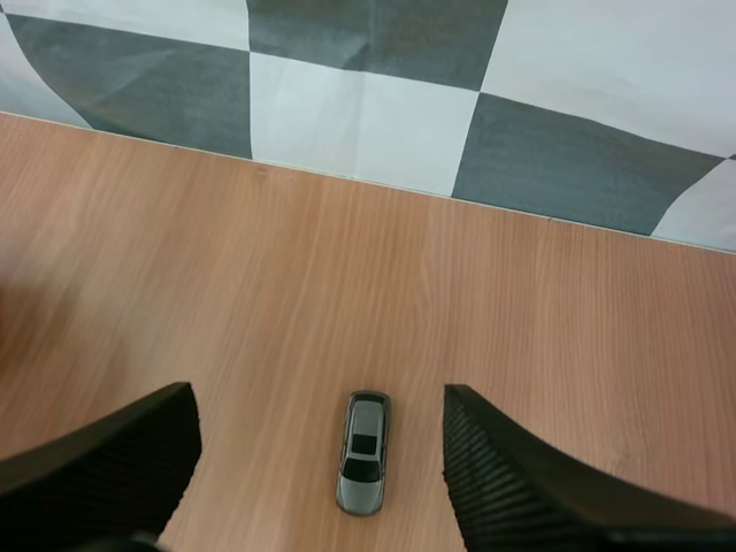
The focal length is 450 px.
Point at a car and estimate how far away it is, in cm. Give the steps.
Position in the image: (361, 477)
Edges: (357, 514), (371, 391)
Size in pixels = √((371 − 357)² + (514 − 391)²) = 124 px
Real size ≈ 6.6 cm
Distance from the camera = focal length × real size / size in pixels = 450 × 6.6 / 124 = 24.0 cm
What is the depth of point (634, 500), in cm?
6.0
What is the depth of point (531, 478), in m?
0.068
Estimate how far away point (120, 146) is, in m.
0.345
